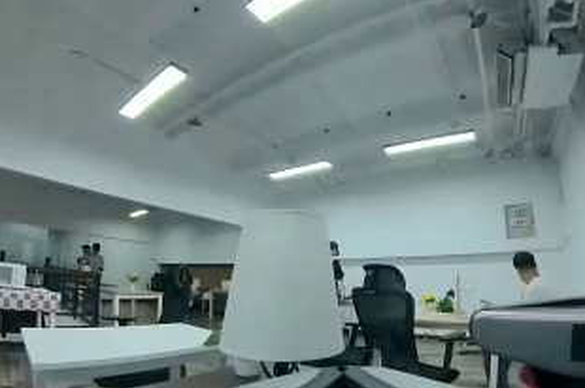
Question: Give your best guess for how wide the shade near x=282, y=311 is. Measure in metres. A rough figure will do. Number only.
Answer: 0.12

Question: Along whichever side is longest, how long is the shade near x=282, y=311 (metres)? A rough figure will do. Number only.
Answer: 0.17

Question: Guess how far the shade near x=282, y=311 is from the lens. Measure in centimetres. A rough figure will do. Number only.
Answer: 30

